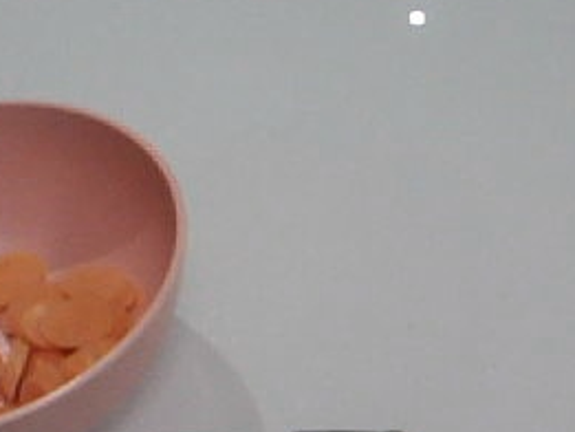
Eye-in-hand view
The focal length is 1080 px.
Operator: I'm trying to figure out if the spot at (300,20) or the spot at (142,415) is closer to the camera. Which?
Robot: the spot at (142,415)
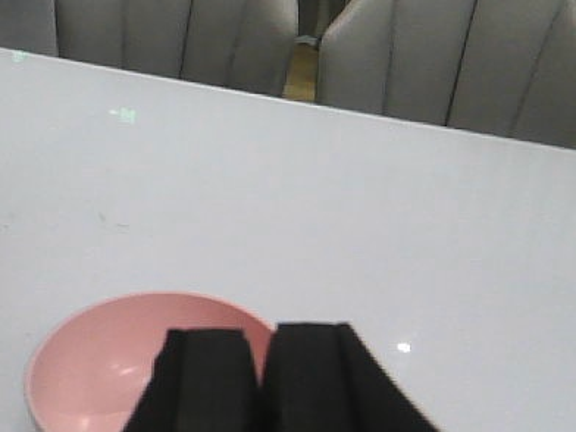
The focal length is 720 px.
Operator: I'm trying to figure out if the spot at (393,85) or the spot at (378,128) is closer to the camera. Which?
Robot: the spot at (378,128)
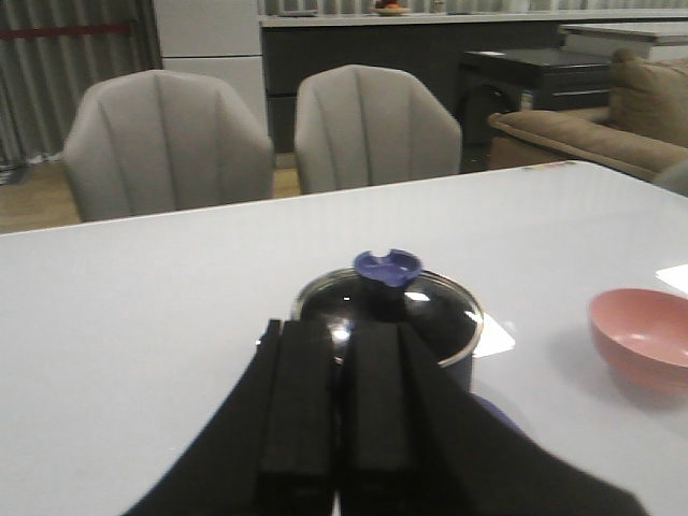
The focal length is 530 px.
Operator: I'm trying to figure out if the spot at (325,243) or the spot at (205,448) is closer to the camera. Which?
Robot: the spot at (205,448)
